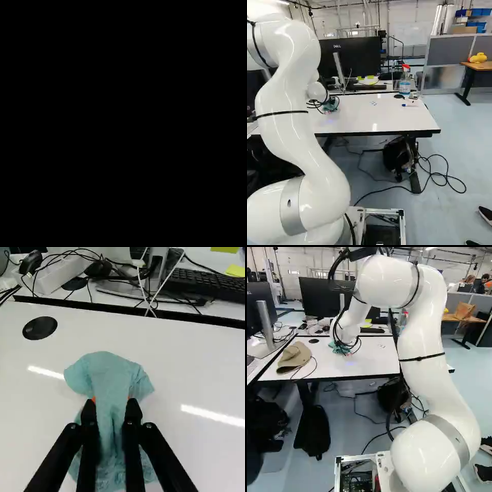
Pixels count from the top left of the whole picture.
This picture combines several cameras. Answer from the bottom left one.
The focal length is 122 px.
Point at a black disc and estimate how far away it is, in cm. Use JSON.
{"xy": [40, 327], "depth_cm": 30.4}
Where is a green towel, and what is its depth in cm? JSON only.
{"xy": [109, 374], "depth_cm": 15.0}
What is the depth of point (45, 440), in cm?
17.9
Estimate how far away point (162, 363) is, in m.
0.237
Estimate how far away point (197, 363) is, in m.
0.234
